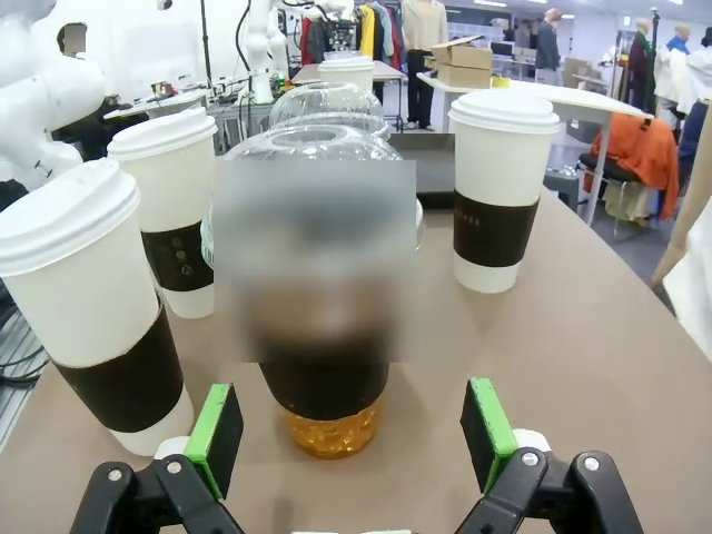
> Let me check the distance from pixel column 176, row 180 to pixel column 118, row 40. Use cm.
Around 241.8 cm
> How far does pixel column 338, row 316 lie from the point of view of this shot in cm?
Around 14.1 cm
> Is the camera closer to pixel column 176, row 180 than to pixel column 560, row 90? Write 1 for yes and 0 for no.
1
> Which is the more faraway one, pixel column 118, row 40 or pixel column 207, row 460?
Pixel column 118, row 40
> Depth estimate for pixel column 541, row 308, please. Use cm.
Around 33.0 cm
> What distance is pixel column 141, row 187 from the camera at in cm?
Around 25.2 cm
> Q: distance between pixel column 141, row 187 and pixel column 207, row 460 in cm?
Around 22.4 cm
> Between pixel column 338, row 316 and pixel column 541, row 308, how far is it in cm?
Around 25.4 cm
